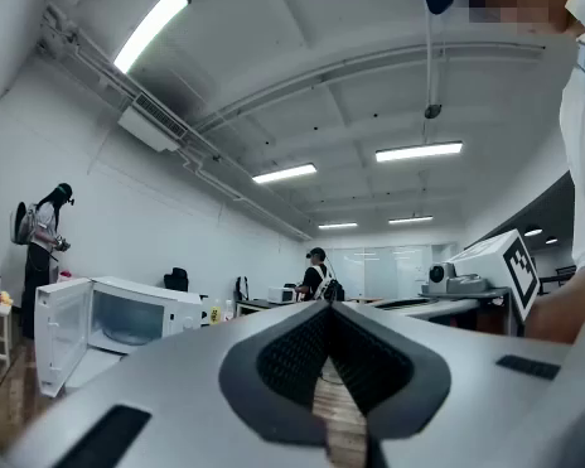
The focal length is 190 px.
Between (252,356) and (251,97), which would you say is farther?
(251,97)

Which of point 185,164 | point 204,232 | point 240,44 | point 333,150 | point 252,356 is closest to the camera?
point 252,356

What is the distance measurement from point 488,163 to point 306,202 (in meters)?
5.028

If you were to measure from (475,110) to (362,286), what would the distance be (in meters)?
5.200

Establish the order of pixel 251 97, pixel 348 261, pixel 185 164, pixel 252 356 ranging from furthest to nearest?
pixel 348 261
pixel 185 164
pixel 251 97
pixel 252 356

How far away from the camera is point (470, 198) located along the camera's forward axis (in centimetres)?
376.9

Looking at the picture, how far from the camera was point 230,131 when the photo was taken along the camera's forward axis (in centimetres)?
329.5

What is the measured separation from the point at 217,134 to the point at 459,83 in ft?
13.509

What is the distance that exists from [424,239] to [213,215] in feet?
19.230

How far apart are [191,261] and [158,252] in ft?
2.214

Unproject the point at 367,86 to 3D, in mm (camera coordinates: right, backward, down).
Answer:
(949, -1985, -1995)

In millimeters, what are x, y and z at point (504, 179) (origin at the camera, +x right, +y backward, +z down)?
(4251, -2312, -997)

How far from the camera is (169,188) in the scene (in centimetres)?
324.2

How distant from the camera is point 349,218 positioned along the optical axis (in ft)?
20.320

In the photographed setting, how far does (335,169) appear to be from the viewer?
4052mm

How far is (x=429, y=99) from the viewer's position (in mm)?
1454

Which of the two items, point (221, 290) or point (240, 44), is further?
point (221, 290)

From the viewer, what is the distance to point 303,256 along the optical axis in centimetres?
672.1

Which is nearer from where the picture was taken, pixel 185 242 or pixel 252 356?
pixel 252 356

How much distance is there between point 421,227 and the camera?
5152mm

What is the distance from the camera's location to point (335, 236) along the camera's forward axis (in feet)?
20.454

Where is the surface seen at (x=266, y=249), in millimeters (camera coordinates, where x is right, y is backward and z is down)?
(-730, -5454, 428)

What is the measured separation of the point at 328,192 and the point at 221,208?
2.817m
